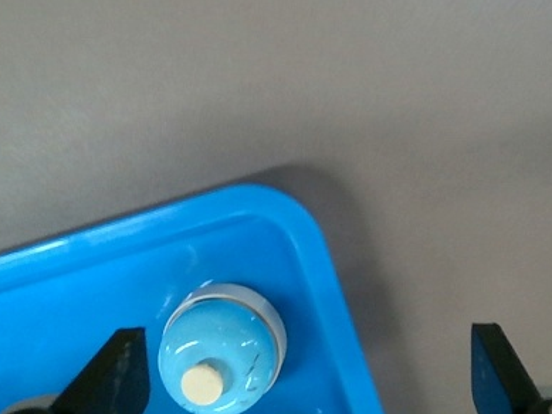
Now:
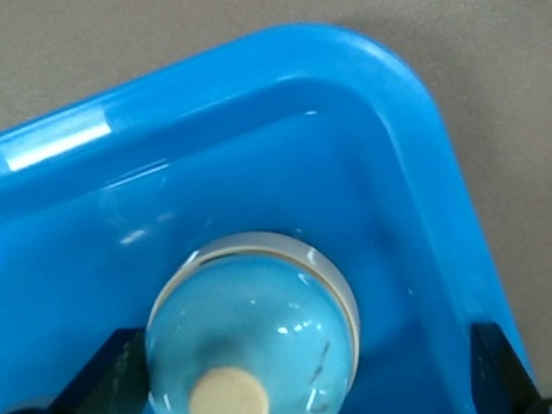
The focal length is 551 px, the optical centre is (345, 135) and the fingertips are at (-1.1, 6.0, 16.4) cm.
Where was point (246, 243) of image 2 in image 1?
[221, 292]
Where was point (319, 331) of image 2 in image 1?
[256, 346]
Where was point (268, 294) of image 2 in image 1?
[229, 324]
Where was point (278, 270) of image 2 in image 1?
[237, 310]
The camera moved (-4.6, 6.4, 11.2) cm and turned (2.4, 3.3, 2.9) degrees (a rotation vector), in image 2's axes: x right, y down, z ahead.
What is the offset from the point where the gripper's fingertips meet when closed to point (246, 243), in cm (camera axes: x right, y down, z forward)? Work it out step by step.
Same point in image 1: (221, 292)
Lens distortion: small
Without the rotation = (221, 292) rotated by (-2.4, -3.3, -2.9) degrees = (194, 327)
Parallax in y = 327 - 243 = 84 px
Pixels from centre = 327 - 135 = 192 px
Depth = (focal length * move down - pixels from centre * move ahead) / parallax = (551 * 6.4 - 192 * 11.2) / 84 = (3526.4 - 2150.4) / 84 = 1376 / 84 = 16.4 cm
Right of the camera = (x - centre x) * depth / focal length = (246 - 345) * 16.4 / 551 = -2.9 cm
Down from the camera = (y - centre y) * depth / focal length = (243 - 135) * 16.4 / 551 = 3.2 cm
From the fingertips = (right, down, depth) - fingertips = (-2.9, 3.2, 16.4) - (-1.1, 6.0, 16.4) = (-1.8, -2.8, 0.0) cm
Between the fingers? no
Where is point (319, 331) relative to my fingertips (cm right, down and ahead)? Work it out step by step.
Same point in image 1: (256, 346)
Lens distortion: small
Without the rotation = (256, 346) rotated by (-2.4, -3.3, -2.9) degrees = (233, 381)
Parallax in x = 233 - 319 = -86 px
Pixels from centre = 233 - 345 = -112 px
Depth = (focal length * move right - pixels from centre * move ahead) / parallax = (551 * (-4.6) - (-112) * 11.2) / (-86) = (-2534.6 - (-1254.4)) / (-86) = -1280.2 / (-86) = 14.9 cm
Right of the camera = (x - centre x) * depth / focal length = (319 - 345) * 14.9 / 551 = -0.7 cm
Down from the camera = (y - centre y) * depth / focal length = (331 - 135) * 14.9 / 551 = 5.3 cm
From the fingertips = (right, down, depth) - fingertips = (-0.7, 5.3, 14.9) - (-1.1, 6.0, 16.4) = (0.4, -0.7, -1.5) cm
Between the fingers? yes
